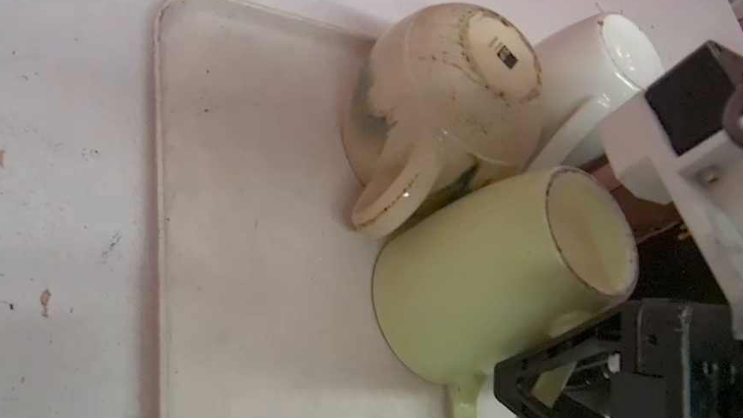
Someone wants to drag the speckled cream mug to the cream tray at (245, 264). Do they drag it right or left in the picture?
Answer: Left.
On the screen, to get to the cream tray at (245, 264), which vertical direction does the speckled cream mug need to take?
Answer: Down.
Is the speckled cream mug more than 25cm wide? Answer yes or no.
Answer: No.
